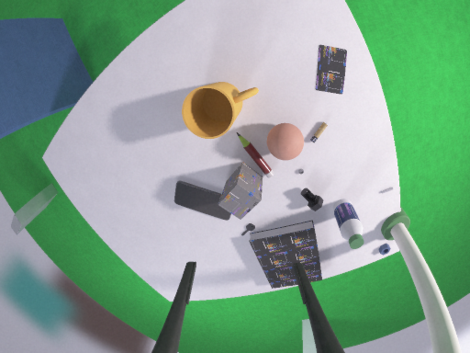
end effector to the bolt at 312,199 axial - 10.6 in
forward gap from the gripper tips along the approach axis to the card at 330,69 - 10.0 in
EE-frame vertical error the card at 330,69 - 6.8 in up
